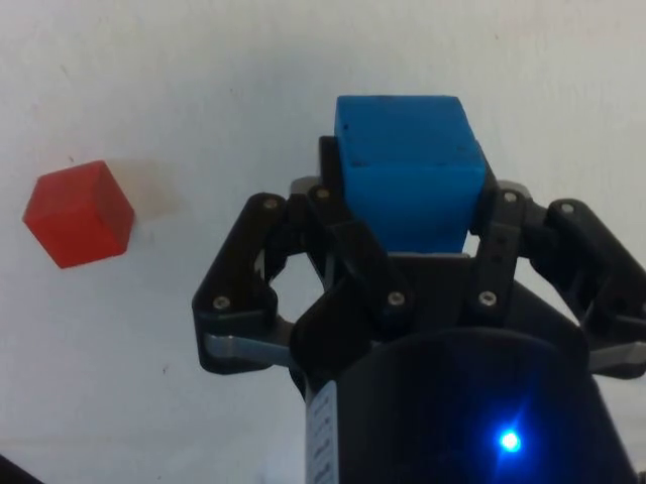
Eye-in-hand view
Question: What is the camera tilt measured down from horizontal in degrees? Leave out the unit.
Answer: 48

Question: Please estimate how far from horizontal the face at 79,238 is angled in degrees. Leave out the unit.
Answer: 2

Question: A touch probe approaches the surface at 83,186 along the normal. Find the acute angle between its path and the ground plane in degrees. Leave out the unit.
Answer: 1

